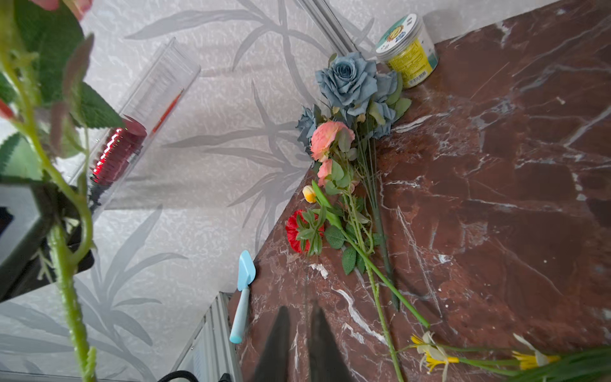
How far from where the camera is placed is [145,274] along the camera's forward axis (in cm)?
52.5

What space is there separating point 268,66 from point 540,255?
0.568 meters

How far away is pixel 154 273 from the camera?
1.746 feet

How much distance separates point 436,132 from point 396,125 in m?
0.081

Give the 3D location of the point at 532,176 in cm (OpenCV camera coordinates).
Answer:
(24.2, -1.6, 22.1)

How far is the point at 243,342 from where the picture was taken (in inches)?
17.04

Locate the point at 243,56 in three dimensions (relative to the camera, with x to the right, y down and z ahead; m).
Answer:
(-0.129, -0.300, 0.508)

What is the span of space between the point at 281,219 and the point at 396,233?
309mm

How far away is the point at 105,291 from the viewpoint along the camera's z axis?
49.6 centimetres

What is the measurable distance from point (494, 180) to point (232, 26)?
0.556 meters

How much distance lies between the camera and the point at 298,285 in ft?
1.301

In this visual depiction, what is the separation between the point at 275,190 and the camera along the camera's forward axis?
0.619 meters

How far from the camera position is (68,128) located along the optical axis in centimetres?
9.4

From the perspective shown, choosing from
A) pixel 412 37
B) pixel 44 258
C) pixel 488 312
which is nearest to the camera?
pixel 44 258

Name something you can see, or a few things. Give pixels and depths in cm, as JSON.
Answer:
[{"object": "yellow label", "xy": [408, 53], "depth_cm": 37.6}]

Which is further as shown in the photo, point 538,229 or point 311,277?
point 311,277

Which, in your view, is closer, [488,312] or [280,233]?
[488,312]

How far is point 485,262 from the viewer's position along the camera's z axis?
0.217 m
